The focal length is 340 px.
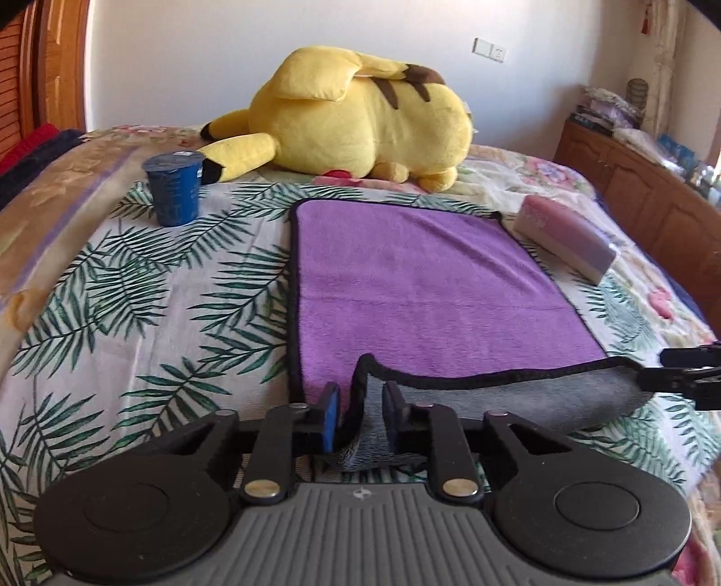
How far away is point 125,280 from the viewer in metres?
0.226

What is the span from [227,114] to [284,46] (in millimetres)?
924

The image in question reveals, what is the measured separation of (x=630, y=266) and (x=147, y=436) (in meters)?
0.787

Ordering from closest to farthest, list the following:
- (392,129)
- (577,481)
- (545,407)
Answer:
(577,481), (545,407), (392,129)

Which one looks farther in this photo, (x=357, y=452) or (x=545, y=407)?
(x=545, y=407)

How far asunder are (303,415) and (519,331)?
0.737 ft

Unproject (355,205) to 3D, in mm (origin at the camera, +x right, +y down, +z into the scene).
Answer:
(-10, -127, 382)

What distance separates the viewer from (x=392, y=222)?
36.3cm

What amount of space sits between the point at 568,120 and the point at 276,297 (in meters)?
1.977

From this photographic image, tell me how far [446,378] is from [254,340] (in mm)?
124

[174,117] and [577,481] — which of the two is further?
[174,117]

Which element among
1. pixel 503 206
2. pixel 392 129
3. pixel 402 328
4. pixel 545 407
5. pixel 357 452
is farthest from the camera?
pixel 503 206

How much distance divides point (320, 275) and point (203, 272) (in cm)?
9.7

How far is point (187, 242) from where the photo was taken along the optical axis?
27.9 cm

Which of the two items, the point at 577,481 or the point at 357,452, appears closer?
the point at 577,481

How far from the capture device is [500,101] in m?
1.341

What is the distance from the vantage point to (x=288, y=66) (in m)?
0.377

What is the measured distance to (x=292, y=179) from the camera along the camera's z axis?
0.448 meters

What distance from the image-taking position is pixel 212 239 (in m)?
0.290

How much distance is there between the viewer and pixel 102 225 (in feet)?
0.874

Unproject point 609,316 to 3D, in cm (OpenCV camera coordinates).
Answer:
(29.3, 0.4, 32.3)

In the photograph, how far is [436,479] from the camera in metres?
0.063

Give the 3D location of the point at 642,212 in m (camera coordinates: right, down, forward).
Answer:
(1.209, -0.436, 1.031)
